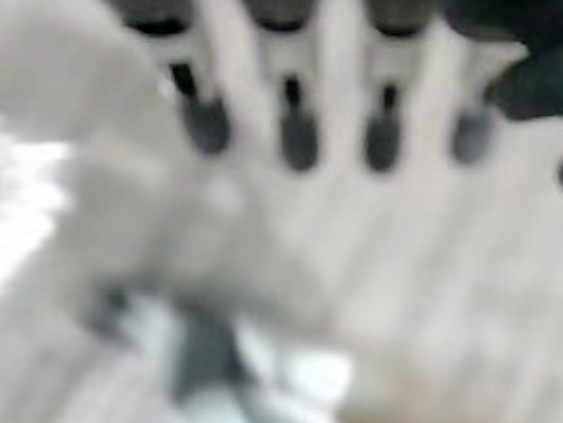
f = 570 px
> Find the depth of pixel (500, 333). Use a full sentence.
Pixel (500, 333) lies at roughly 60.1 cm from the camera.
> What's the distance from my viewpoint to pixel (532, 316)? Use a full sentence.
The z-distance from the camera to pixel (532, 316) is 60.7 cm.
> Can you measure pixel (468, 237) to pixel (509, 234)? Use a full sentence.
Measured in 3D, the distance from pixel (468, 237) to pixel (509, 234) is 4.9 cm.
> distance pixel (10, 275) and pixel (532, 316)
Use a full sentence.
The estimated distance from pixel (532, 316) to pixel (10, 275) is 54.6 cm.
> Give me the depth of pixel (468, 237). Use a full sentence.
The range from the camera to pixel (468, 237) is 61.4 cm.
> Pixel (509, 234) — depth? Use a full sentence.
The image puts pixel (509, 234) at a depth of 62.0 cm.
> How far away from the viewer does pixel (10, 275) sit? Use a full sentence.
Pixel (10, 275) lies at roughly 56.5 cm from the camera.
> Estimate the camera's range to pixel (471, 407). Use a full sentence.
Measured from the camera, pixel (471, 407) is 58.6 cm away.
